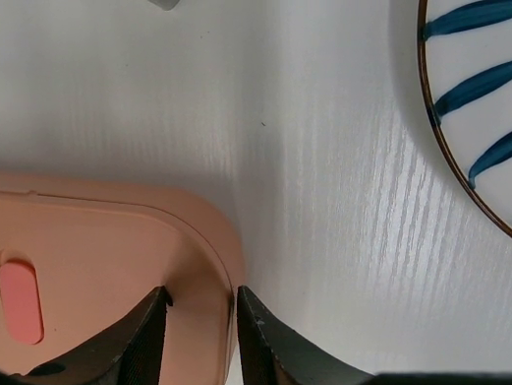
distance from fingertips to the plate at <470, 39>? around 13.3 cm
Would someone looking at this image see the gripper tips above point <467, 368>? yes
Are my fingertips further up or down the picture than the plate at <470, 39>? down
